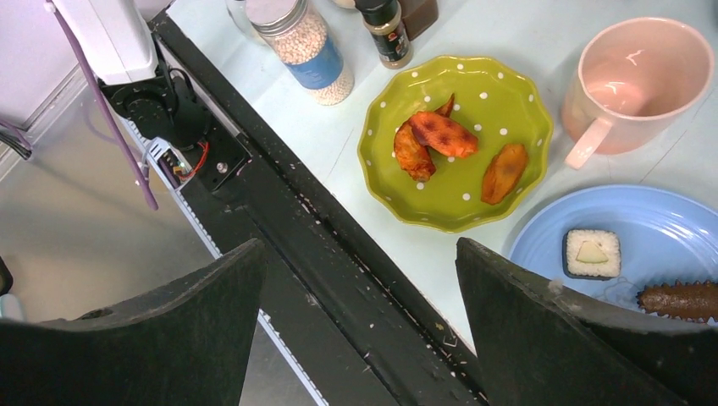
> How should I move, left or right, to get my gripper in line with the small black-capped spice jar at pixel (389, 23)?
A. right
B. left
A
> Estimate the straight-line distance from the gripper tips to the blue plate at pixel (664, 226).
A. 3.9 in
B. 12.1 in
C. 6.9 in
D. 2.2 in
B
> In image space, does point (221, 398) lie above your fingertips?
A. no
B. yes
A
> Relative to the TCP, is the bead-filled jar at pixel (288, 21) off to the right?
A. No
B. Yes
A
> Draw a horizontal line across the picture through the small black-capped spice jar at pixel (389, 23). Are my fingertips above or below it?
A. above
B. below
B
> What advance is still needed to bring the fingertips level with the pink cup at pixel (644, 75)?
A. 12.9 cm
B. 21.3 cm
B
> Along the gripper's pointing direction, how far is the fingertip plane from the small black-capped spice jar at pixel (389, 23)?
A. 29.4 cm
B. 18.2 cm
A
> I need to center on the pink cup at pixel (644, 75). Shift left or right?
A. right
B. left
A
